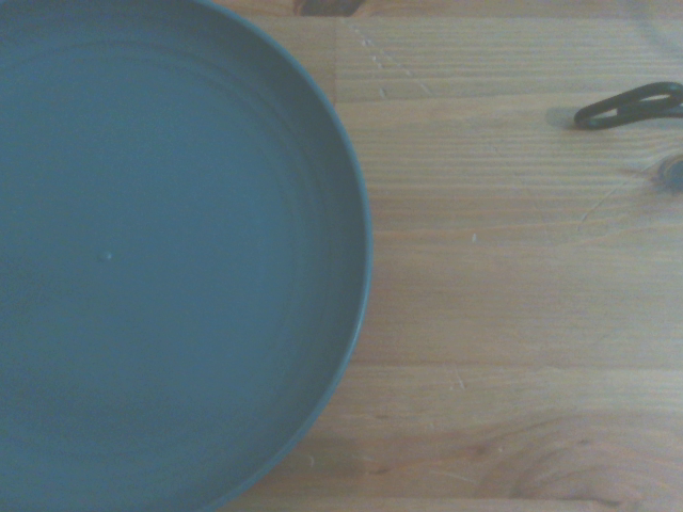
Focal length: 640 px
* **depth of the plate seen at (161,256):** 24.0 cm
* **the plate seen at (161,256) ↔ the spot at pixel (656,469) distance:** 19.6 cm
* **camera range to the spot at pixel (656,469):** 23.5 cm
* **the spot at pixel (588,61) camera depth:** 25.9 cm
